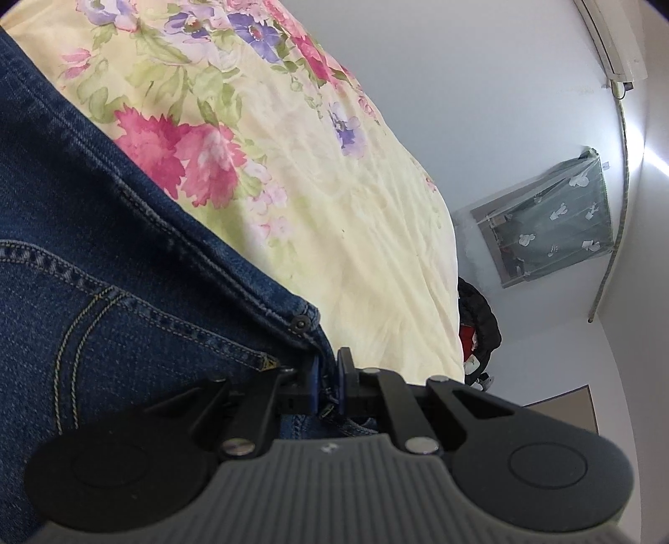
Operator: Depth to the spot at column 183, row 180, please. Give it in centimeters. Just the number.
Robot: 15.8
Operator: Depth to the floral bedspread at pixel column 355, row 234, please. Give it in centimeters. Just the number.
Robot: 28.9
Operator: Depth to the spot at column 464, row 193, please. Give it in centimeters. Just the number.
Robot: 176.8
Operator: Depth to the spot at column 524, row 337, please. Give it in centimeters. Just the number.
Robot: 256.2
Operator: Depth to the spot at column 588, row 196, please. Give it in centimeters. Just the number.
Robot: 152.3
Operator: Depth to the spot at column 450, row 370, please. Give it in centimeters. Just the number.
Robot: 36.0
